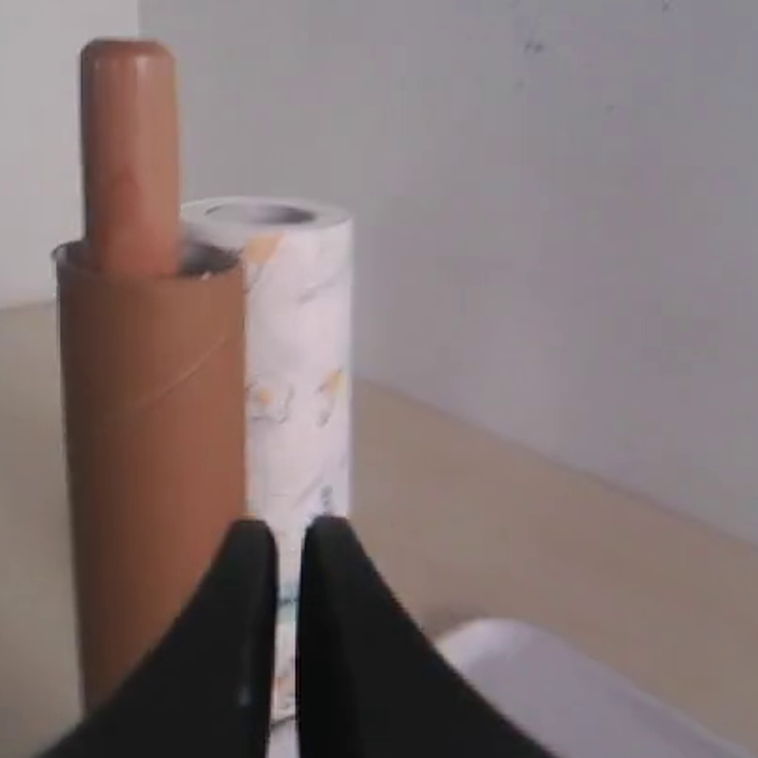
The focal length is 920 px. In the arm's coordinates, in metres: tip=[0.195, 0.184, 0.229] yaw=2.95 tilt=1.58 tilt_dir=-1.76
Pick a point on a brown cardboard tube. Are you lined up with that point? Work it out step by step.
Brown cardboard tube: pixel (149, 471)
Going straight down, the gripper lands: below the image
Offset right in the image: about -0.035 m
Offset up in the image: about 0.111 m
Image right, in the arm's axes = (cos(yaw), sin(yaw)) = (cos(2.95), sin(2.95)) = (-0.982, 0.190)
Image up, in the arm's axes = (-sin(yaw), cos(yaw)) = (-0.190, -0.982)
Move = offset right * image right + offset up * image up = -0.035 * (-0.982, 0.190) + 0.111 * (-0.190, -0.982) = (0.013, -0.116) m
Goal = tip + move = (0.195, 0.184) + (0.013, -0.116) = (0.208, 0.068) m
Distance to move = sqrt(0.013^2 + (-0.116)^2) = 0.117 m
Lined up (within 0.02 m)? 0.117 >= 0.02, so no
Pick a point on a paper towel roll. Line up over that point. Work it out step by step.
Paper towel roll: pixel (298, 379)
Going straight down, the gripper lands: below the image
Offset right in the image: about 0.006 m
Offset up in the image: about 0.267 m
Image right, in the arm's axes = (cos(yaw), sin(yaw)) = (cos(2.95), sin(2.95)) = (-0.982, 0.190)
Image up, in the arm's axes = (-sin(yaw), cos(yaw)) = (-0.190, -0.982)
Move = offset right * image right + offset up * image up = 0.006 * (-0.982, 0.190) + 0.267 * (-0.190, -0.982) = (-0.057, -0.261) m
Goal = tip + move = (0.195, 0.184) + (-0.057, -0.261) = (0.138, -0.077) m
Distance to move = sqrt((-0.057)^2 + (-0.261)^2) = 0.267 m
Lined up before the move (within 0.02 m)? 0.267 >= 0.02, so no
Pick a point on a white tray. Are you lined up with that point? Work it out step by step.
White tray: pixel (600, 717)
Going straight down, the gripper lands: below the image
Offset right in the image: about 0.161 m
Offset up in the image: about 0.268 m
Image right, in the arm's axes = (cos(yaw), sin(yaw)) = (cos(2.95), sin(2.95)) = (-0.982, 0.190)
Image up, in the arm's axes = (-sin(yaw), cos(yaw)) = (-0.190, -0.982)
Move = offset right * image right + offset up * image up = 0.161 * (-0.982, 0.190) + 0.268 * (-0.190, -0.982) = (-0.209, -0.233) m
Goal = tip + move = (0.195, 0.184) + (-0.209, -0.233) = (-0.014, -0.049) m
Distance to move = sqrt((-0.209)^2 + (-0.233)^2) = 0.313 m
Lined up (within 0.02 m)? 0.313 >= 0.02, so no
